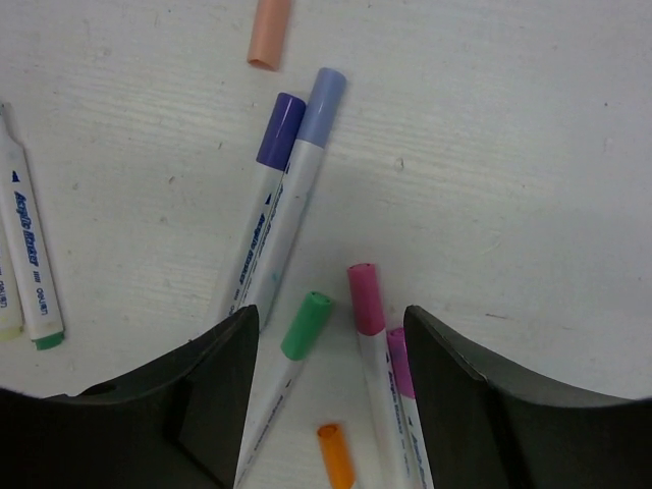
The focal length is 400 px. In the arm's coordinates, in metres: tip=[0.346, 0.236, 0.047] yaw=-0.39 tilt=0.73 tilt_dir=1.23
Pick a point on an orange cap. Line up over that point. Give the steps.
Orange cap: pixel (270, 22)
Spot straight below the gripper: (334, 278)
Gap right in the image ≈ -0.025 m
Gap up in the image ≈ 0.106 m
Image right, in the arm's axes = (cos(yaw), sin(yaw)) = (cos(-0.39), sin(-0.39)) = (0.925, -0.380)
Image up, in the arm's axes = (-sin(yaw), cos(yaw)) = (0.380, 0.925)
Move = gap right × image right + gap up × image up = -0.025 × (0.925, -0.380) + 0.106 × (0.380, 0.925) = (0.017, 0.108) m
Target = tip + move = (0.346, 0.236) + (0.017, 0.108) = (0.363, 0.344) m
Length of the move = √(0.017² + 0.108²) = 0.109 m
Lined up already (within 0.02 m)? 0.109 ≥ 0.02, so no
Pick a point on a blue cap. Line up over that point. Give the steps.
Blue cap: pixel (286, 117)
Spot straight below the gripper: (334, 278)
Gap right in the image ≈ -0.020 m
Gap up in the image ≈ 0.070 m
Image right, in the arm's axes = (cos(yaw), sin(yaw)) = (cos(-0.39), sin(-0.39)) = (0.925, -0.380)
Image up, in the arm's axes = (-sin(yaw), cos(yaw)) = (0.380, 0.925)
Move = gap right × image right + gap up × image up = -0.020 × (0.925, -0.380) + 0.070 × (0.380, 0.925) = (0.008, 0.072) m
Target = tip + move = (0.346, 0.236) + (0.008, 0.072) = (0.354, 0.308) m
Length of the move = √(0.008² + 0.072²) = 0.072 m
Lined up already (within 0.02 m)? 0.072 ≥ 0.02, so no
